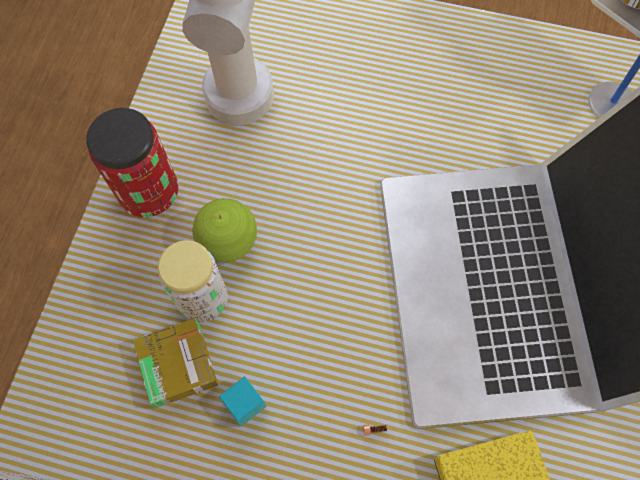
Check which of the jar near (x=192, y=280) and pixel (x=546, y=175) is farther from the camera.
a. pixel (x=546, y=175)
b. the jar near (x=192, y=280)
a. pixel (x=546, y=175)
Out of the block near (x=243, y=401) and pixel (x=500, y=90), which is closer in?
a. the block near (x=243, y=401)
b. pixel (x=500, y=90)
a. the block near (x=243, y=401)
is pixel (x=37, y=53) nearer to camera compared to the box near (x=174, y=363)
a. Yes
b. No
b. No
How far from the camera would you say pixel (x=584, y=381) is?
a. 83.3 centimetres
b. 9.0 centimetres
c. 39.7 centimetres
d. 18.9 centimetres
a. 83.3 centimetres
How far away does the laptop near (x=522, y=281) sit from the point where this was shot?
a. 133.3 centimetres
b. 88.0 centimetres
b. 88.0 centimetres
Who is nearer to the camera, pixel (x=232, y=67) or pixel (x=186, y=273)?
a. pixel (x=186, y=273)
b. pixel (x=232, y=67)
a. pixel (x=186, y=273)
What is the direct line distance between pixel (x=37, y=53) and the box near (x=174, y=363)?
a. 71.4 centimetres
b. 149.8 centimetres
b. 149.8 centimetres
